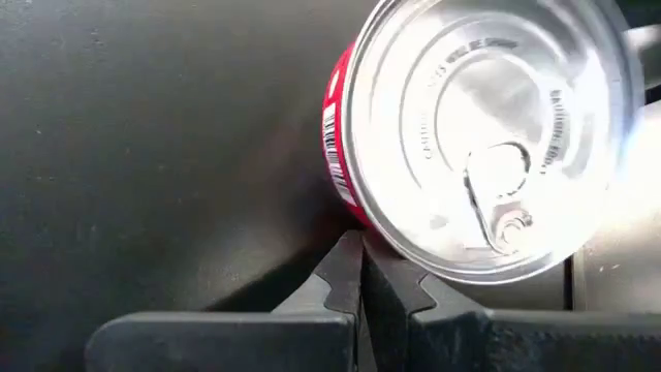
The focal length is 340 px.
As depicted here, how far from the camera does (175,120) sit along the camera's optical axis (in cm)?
9.3

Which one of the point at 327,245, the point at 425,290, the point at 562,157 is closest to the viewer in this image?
the point at 425,290

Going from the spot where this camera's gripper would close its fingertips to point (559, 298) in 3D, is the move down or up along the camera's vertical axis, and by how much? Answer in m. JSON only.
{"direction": "down", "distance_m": 0.033}

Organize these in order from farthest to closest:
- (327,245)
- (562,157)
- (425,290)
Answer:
1. (327,245)
2. (562,157)
3. (425,290)

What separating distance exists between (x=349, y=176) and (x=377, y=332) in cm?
3.9

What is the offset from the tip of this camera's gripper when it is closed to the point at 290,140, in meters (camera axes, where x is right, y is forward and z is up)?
(-0.024, 0.000, 0.035)

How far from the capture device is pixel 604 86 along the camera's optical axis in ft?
0.278

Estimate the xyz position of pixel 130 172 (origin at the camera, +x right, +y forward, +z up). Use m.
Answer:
(-0.051, 0.085, 0.004)

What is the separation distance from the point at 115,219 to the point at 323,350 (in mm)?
69

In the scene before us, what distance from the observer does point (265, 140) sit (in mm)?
105

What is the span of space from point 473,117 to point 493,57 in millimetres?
15

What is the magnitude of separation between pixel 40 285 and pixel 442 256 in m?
0.091

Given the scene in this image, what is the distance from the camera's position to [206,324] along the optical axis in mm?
34

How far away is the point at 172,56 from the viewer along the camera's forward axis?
0.098 meters

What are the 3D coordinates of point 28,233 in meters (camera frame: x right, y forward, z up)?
(-0.066, 0.072, -0.010)

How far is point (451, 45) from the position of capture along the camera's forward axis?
0.078 m

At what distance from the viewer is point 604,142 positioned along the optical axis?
8.6 centimetres

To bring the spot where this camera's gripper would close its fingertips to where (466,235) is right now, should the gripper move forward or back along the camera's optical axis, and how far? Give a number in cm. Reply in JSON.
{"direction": "back", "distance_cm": 2.6}

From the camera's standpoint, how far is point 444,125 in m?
0.081

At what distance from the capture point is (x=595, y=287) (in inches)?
6.91

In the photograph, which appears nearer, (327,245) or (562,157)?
(562,157)

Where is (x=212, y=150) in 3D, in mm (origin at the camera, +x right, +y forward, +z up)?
(-35, 96, 11)

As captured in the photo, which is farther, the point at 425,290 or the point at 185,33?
the point at 185,33

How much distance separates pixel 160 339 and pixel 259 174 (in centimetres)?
7.0

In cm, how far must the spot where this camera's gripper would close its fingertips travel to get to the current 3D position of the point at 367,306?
2.3

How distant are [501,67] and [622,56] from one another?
3.1 centimetres
